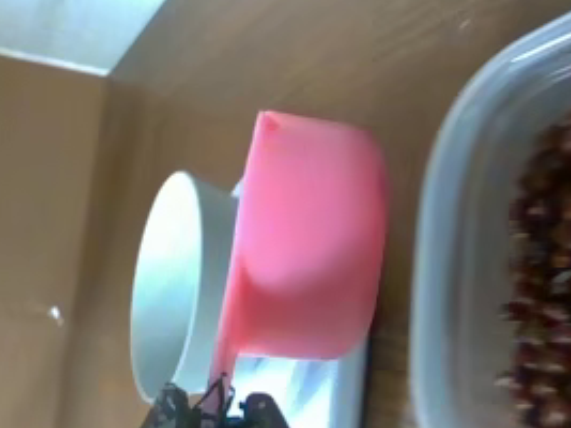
Tell me the distance from the viewpoint to the surface at 567,268. (Unit: cm)
Around 17.6 cm.
Report the depth value at the surface at 375,349. (Unit: cm)
Around 33.5 cm.
From the surface at 443,260, how far is the surface at 270,386 in cm?
Around 17.9 cm.
what is distance of the surface at 360,307 to the camera
(Unit: cm)
Around 12.2 cm.
Has the surface at 529,373 got more than 40 cm of space between it and the camera? Reply YES or NO.
NO.
Range to the surface at 270,386 in cm?
Around 34.3 cm.
